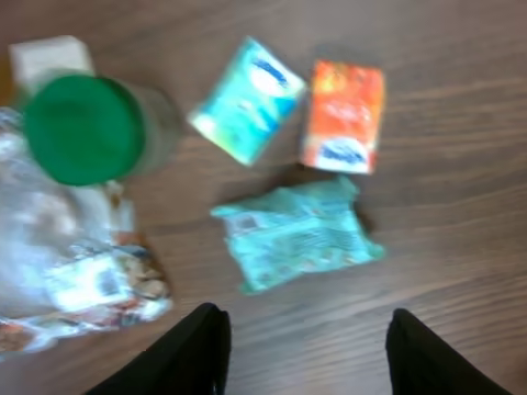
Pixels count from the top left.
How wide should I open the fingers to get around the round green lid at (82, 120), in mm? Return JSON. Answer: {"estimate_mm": 66}
